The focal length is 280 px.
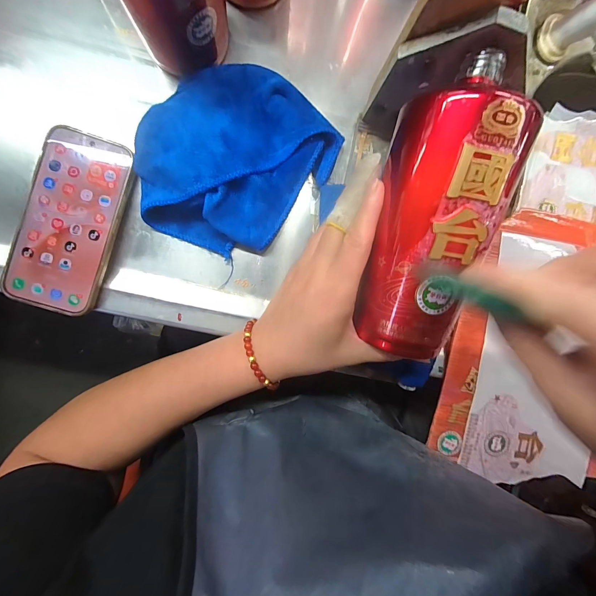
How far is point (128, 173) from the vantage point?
0.827 feet

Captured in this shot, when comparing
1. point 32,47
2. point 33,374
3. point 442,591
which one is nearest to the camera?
point 442,591

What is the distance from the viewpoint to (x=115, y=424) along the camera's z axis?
23.3 centimetres

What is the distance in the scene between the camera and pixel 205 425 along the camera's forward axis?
23.6 centimetres

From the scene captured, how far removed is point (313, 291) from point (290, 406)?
0.12m

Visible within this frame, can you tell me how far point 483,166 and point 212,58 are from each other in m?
0.25

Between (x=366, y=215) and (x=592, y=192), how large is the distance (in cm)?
35.6

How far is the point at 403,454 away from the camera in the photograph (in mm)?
240

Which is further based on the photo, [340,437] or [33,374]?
[33,374]

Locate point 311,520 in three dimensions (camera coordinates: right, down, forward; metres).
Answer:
(0.008, 0.134, 0.174)

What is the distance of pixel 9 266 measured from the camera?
9.58 inches

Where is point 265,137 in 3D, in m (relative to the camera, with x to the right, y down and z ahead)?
(-0.030, -0.147, 0.254)

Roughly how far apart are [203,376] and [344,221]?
6.52 inches

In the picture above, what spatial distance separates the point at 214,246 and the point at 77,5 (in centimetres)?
24.5

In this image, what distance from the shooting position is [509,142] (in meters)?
0.16

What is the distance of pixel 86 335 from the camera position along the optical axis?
90.9 centimetres

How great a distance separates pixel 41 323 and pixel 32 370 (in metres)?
0.14

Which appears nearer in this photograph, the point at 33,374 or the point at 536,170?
the point at 536,170

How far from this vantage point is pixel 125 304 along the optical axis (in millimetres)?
270

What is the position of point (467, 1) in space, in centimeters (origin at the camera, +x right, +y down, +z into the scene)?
(9.5, -16.7, 15.8)

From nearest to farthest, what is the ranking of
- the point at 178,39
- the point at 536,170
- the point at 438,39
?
the point at 438,39
the point at 178,39
the point at 536,170

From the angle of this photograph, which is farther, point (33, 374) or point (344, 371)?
point (33, 374)

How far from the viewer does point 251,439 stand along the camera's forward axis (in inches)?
8.69
